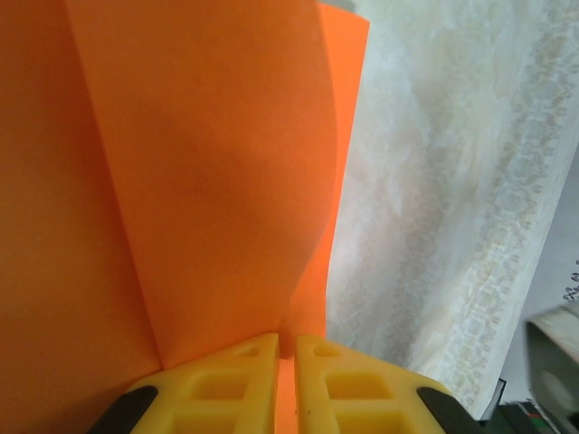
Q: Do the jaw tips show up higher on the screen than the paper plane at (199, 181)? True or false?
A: false
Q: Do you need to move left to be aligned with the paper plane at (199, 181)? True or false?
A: true
